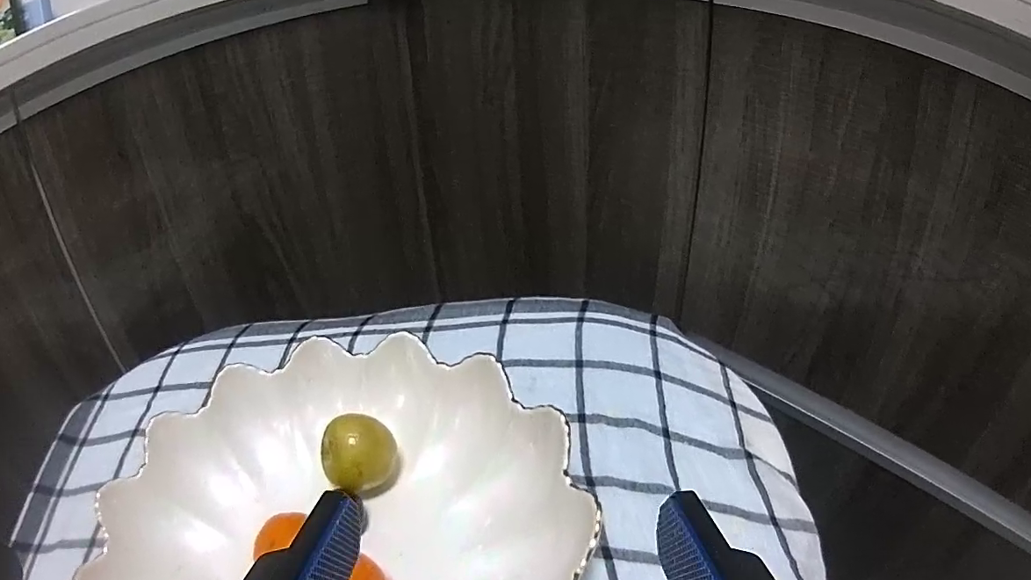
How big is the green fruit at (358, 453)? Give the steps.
True span ≈ 4.8 cm
Edges: (345, 414), (371, 490)
Span in the image = √((371 − 345)² + (490 − 414)²) = 80 px
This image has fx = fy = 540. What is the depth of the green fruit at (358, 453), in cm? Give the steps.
Distance = focal length × true span / span in the image = 540 × 4.8 / 80 = 32.4 cm
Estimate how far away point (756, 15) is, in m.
0.304
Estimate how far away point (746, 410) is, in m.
0.367
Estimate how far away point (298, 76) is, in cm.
50.2
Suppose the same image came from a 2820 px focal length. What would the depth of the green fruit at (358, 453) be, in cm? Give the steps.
Distance = focal length × true span / span in the image = 2820 × 4.8 / 80 = 169.2 cm
